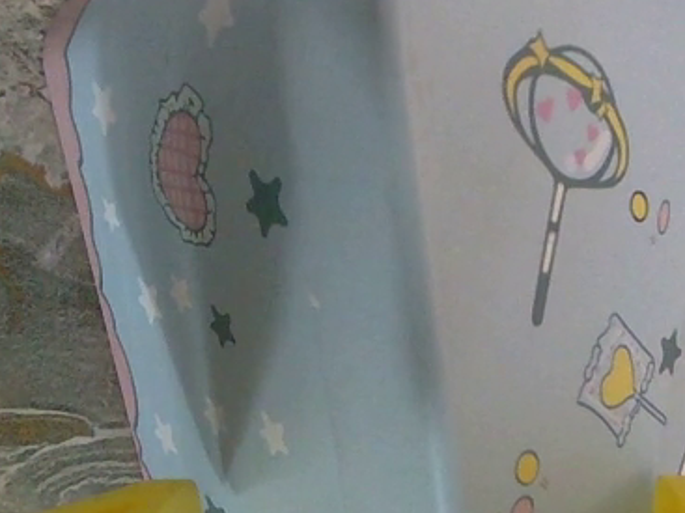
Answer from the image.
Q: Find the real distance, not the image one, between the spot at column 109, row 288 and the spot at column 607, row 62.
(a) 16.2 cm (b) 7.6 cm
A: b
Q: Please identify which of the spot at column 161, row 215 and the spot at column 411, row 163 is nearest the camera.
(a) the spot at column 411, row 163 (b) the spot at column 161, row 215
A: a
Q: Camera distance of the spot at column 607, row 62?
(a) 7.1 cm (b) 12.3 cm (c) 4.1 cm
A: a
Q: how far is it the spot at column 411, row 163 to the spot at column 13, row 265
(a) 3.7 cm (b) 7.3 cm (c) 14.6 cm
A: b
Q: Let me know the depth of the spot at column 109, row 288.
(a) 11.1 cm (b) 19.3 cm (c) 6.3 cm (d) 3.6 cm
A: a
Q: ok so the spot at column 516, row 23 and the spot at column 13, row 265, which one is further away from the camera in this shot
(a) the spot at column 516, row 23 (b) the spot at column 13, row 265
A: b
